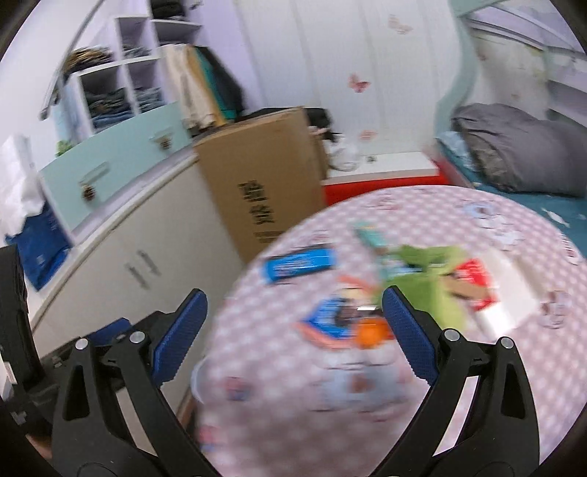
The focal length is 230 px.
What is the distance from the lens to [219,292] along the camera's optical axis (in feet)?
3.452

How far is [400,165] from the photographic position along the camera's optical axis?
119.3cm

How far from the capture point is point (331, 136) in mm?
1269

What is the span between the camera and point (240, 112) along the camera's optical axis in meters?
1.123

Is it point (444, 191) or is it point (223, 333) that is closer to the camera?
point (223, 333)

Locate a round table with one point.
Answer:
(514, 228)

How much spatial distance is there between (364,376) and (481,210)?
326 millimetres

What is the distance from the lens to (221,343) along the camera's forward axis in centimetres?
22.8

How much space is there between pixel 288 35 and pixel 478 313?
62.14 inches

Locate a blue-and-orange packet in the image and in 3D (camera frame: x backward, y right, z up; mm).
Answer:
(338, 323), at (-205, 42, -95)

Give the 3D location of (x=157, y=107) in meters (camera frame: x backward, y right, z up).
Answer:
(-0.847, -0.673, 0.582)

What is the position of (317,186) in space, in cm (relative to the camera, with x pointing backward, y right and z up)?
(-108.0, 10.8, 19.1)

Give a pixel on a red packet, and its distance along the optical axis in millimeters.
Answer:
(474,279), 193 millimeters

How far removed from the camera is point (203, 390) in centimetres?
17.9

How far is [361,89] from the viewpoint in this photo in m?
1.185

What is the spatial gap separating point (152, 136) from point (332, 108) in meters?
1.071

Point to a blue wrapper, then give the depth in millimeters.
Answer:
[301, 264], 287 millimeters

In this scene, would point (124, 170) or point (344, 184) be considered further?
point (344, 184)

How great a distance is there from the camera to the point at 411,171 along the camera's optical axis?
1.127 m

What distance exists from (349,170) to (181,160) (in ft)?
3.033
